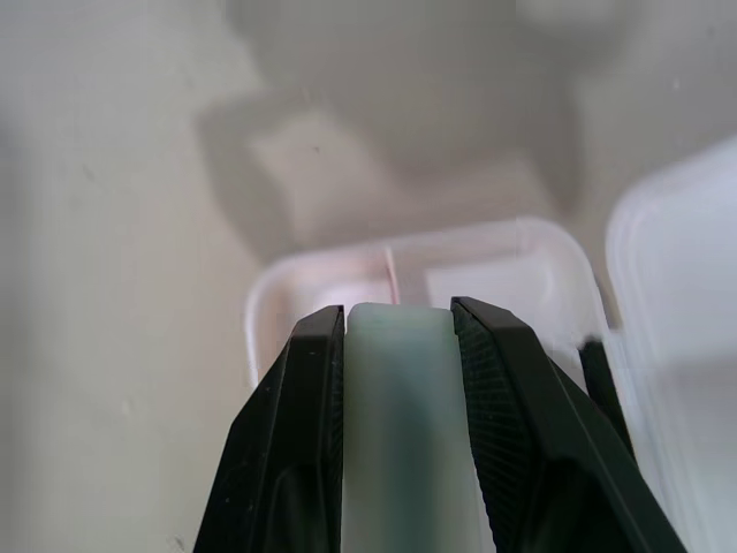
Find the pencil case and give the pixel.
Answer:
[403, 259]

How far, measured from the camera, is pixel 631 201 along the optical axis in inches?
4.81

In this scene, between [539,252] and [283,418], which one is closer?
[283,418]

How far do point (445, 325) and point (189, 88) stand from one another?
121 millimetres

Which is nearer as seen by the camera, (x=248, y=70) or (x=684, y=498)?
(x=684, y=498)

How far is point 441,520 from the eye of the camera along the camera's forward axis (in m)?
0.083

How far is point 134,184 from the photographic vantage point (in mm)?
149

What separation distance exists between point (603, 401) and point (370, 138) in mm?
103

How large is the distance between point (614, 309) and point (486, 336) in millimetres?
67

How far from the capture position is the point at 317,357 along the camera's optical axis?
73 millimetres

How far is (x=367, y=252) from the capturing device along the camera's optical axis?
13.8 cm

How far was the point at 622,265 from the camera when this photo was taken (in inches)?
4.68

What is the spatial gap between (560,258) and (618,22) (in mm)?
84

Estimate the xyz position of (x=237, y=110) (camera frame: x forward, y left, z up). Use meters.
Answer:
(0.151, 0.042, 0.055)

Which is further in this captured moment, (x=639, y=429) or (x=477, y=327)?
(x=639, y=429)

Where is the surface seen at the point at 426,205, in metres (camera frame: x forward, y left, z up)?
(0.141, -0.020, 0.022)

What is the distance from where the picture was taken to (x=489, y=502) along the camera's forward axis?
73 mm

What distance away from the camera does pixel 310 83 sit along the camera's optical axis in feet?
0.494
